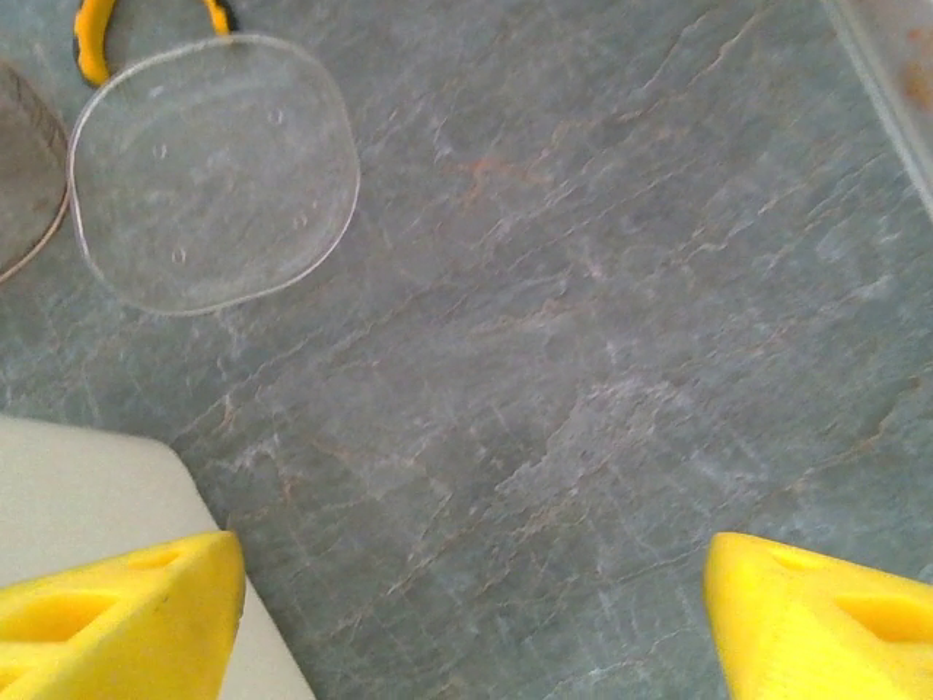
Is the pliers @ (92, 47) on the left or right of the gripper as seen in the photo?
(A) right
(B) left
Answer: (B) left
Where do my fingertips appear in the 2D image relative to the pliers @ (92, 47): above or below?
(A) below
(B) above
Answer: (A) below
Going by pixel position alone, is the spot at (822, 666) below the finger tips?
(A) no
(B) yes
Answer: (B) yes
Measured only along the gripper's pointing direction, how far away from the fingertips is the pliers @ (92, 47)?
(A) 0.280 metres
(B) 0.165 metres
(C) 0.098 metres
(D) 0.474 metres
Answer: (A) 0.280 metres
